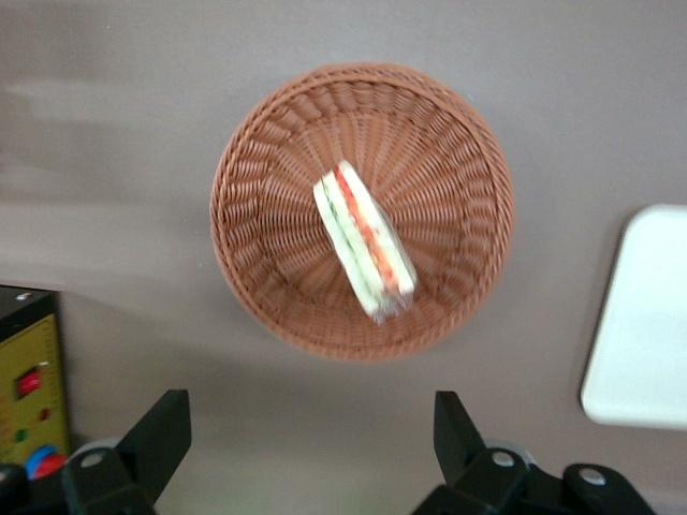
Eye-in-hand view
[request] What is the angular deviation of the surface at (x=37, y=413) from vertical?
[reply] 0 deg
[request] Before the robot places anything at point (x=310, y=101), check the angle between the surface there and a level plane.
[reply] 62 deg
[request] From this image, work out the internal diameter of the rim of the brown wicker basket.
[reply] 0.273 m
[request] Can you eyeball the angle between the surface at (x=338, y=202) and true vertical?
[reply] 42 deg
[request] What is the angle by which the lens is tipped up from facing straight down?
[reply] 16 deg
